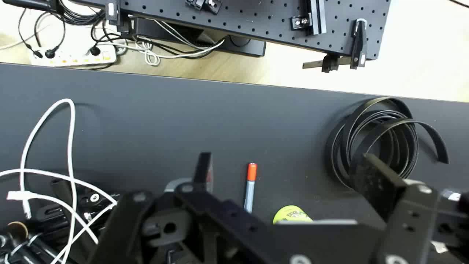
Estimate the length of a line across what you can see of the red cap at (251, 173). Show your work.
Physical span ≈ 4.1 cm
Opposite edges: (251, 181), (252, 163)
Apparent span = √((252 − 251)² + (181 − 163)²) = 18 px
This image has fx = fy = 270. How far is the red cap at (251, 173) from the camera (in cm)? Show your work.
Distance = focal length × physical span / apparent span = 270 × 4.1 / 18 = 61.5 cm
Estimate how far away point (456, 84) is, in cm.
173.3
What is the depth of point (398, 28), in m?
1.558
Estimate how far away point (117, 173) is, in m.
0.545
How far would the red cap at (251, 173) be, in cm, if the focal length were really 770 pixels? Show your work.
Distance = focal length × physical span / apparent span = 770 × 4.1 / 18 = 175.4 cm
